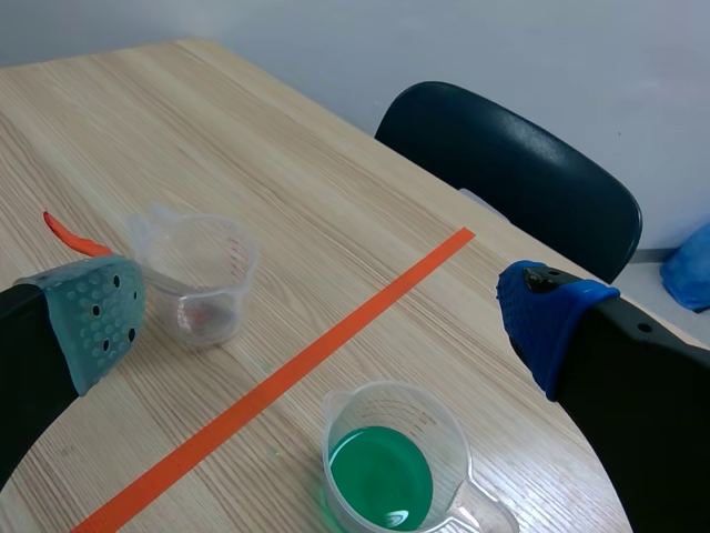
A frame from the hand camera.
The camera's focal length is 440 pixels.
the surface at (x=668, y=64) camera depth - 110.4 centimetres.
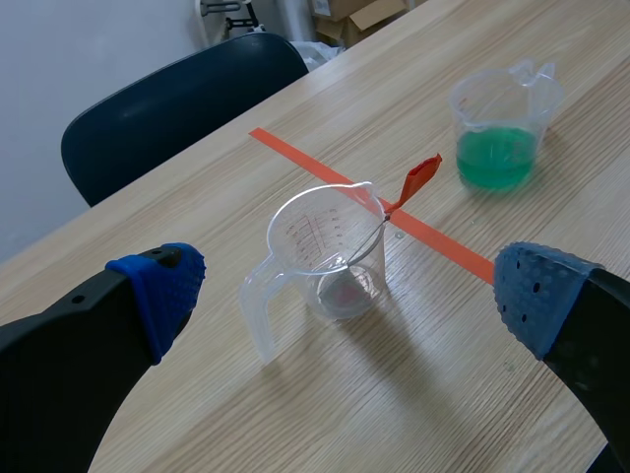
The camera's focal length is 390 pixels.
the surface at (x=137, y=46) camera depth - 137.0 centimetres.
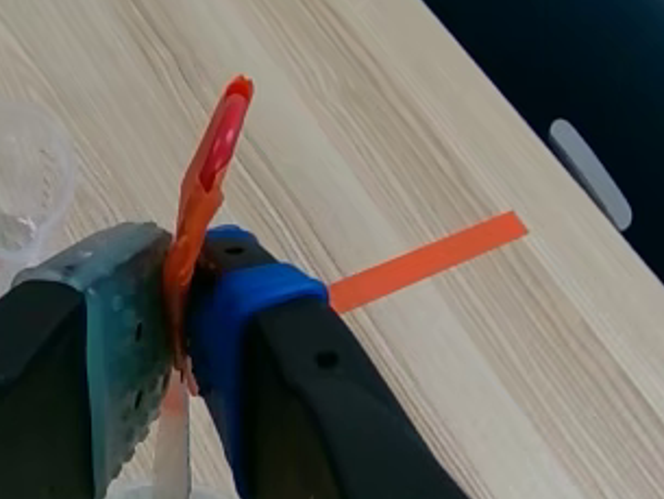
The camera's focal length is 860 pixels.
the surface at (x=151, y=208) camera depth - 50.8 centimetres.
